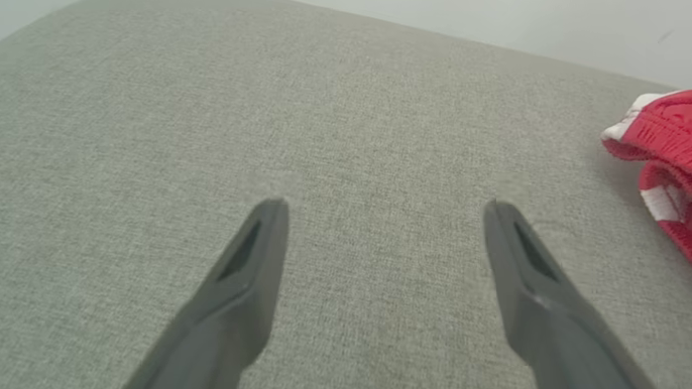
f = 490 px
which one closer to camera, the spot at (107, 246) or the spot at (394, 15)?
the spot at (107, 246)
which one closer to camera, the spot at (316, 52) or the spot at (522, 249)?
the spot at (522, 249)
which one closer to camera, the spot at (169, 91) or the spot at (19, 270)?
the spot at (19, 270)
Please tell me the depth of the spot at (168, 12) as seen from the camera.
0.378 m
Determine the distance from the spot at (169, 91) to the spot at (19, 270).
0.133 m
